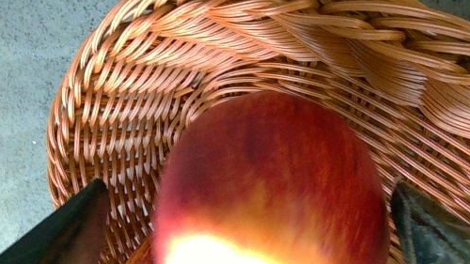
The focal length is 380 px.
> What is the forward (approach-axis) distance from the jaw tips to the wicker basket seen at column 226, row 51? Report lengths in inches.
about 3.7 in
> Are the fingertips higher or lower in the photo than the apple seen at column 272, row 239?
higher
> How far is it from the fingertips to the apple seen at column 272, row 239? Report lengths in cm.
about 1.9 cm
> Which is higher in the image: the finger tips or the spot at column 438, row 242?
the finger tips
